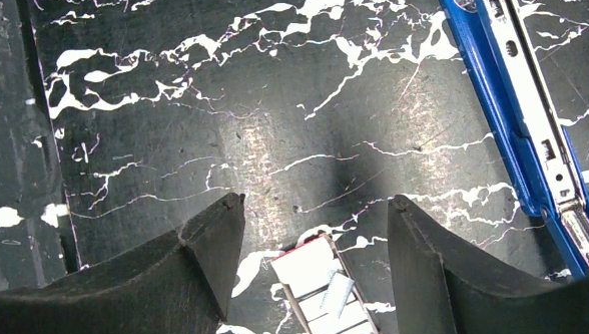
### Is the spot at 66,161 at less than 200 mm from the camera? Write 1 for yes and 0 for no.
0

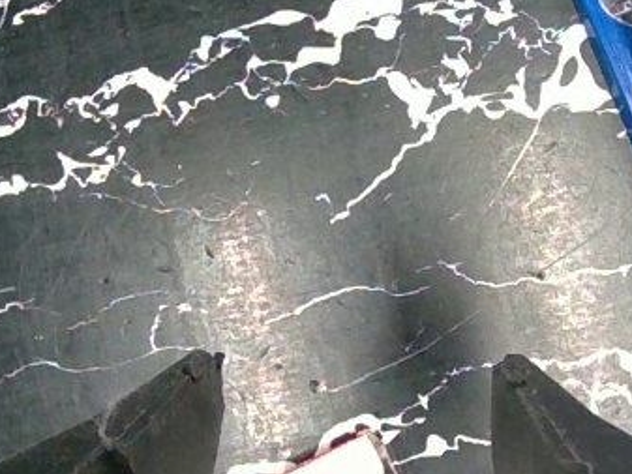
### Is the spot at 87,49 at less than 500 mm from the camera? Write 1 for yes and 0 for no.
1

